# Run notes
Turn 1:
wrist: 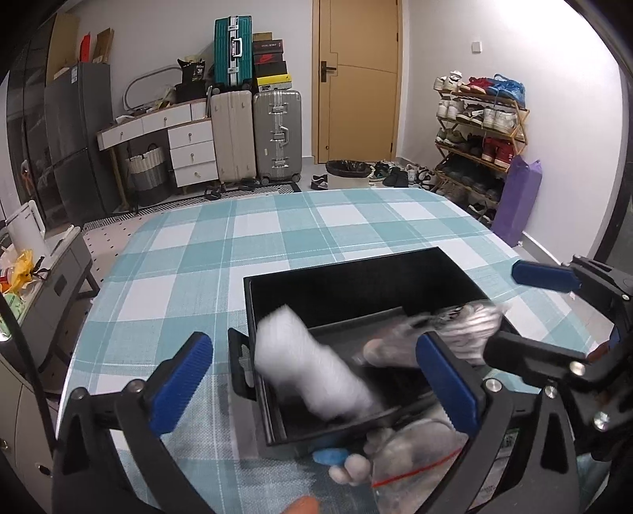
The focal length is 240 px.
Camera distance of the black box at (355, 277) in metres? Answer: around 0.19m
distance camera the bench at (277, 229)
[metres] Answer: around 0.37m
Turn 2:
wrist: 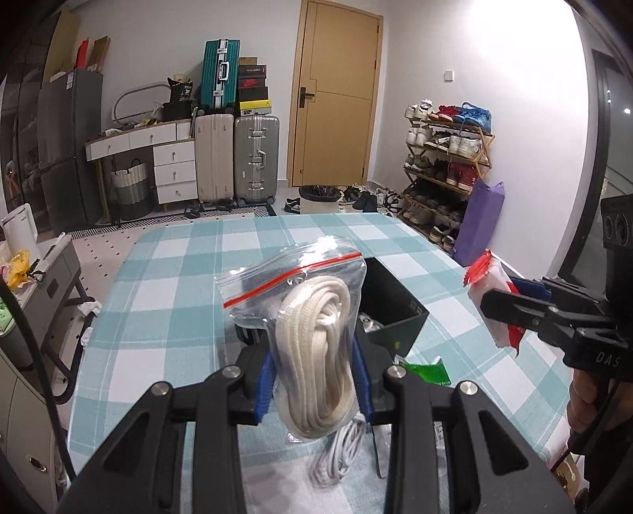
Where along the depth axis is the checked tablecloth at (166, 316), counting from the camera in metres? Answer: around 0.28m
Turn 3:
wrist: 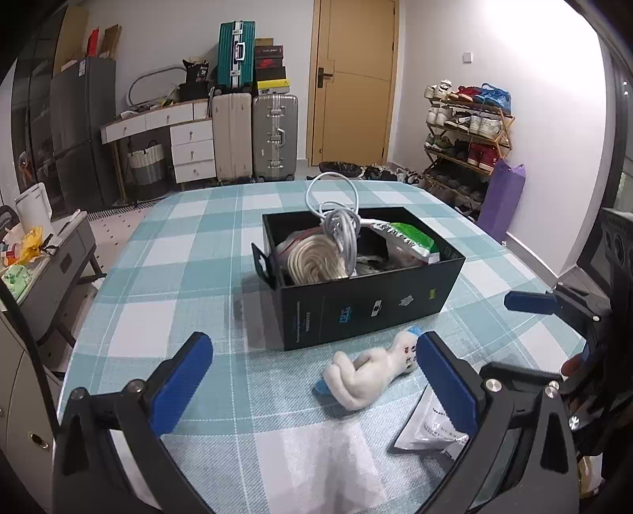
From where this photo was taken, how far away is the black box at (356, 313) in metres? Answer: around 0.19m
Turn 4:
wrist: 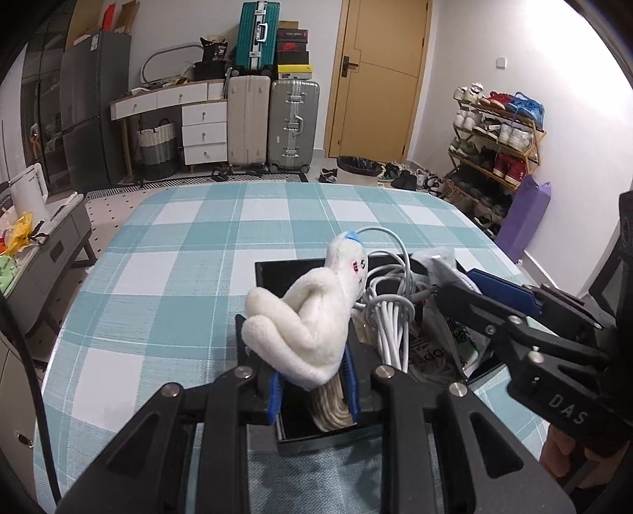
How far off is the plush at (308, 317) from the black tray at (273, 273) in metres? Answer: around 0.08m
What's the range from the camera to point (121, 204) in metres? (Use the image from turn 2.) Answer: around 1.47m
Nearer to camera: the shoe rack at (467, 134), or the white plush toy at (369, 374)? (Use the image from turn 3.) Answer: the white plush toy
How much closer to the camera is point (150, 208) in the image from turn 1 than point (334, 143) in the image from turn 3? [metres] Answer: 0.72m
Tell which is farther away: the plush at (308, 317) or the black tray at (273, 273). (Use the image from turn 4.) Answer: the black tray
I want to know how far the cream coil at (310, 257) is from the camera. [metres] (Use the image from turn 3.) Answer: around 0.21m
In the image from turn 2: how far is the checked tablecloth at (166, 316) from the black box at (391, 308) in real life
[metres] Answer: around 0.30m
